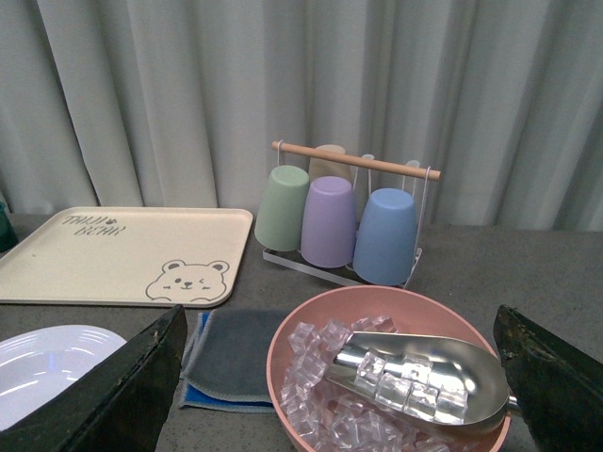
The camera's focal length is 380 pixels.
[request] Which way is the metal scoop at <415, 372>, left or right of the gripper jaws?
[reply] From the hand's current position, the metal scoop at <415, 372> is to the right.
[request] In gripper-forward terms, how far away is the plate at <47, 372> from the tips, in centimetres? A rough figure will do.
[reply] Along the tool axis, the plate at <47, 372> sits beyond the tool tip by 20 cm.
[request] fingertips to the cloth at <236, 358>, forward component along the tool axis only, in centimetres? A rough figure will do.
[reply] Moving straight along its axis, the tool tip reaches the level of the cloth at <236, 358> after 22 cm.
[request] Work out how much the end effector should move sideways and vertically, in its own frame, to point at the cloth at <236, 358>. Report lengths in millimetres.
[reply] To center the cloth at <236, 358> on the tool axis, the gripper moves 83 mm to the left and 272 mm down.
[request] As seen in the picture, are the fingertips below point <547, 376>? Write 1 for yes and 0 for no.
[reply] 0.
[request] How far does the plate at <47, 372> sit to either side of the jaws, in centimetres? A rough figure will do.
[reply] Lining my fingers up with the plate at <47, 372> takes a sideways move of 29 cm to the left.
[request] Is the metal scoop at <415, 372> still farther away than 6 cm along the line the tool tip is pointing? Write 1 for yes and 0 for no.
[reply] 1
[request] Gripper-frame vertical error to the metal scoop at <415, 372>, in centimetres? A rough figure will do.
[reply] The up/down offset of the metal scoop at <415, 372> from the tool axis, in the gripper frame, is 20 cm down.
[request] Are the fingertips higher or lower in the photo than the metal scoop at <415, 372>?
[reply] In the photo, the fingertips appear higher than the metal scoop at <415, 372>.
